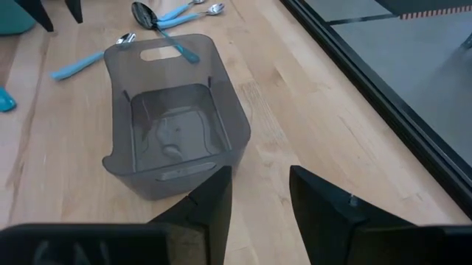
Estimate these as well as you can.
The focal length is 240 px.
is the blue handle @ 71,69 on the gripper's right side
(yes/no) no
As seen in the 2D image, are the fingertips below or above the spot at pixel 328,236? The fingertips appear above the spot at pixel 328,236 in the 2D image.
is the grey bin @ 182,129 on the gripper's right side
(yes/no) no
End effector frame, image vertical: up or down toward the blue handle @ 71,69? Go up to aim at the blue handle @ 71,69.
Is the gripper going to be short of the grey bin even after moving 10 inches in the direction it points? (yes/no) no
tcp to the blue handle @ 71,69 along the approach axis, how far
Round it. Around 11 inches to go.
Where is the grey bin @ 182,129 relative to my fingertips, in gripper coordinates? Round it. The hand-frame displacement from the fingertips to the grey bin @ 182,129 is 3 inches left, 2 inches down and 8 inches forward.
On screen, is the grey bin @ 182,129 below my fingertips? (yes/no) No.
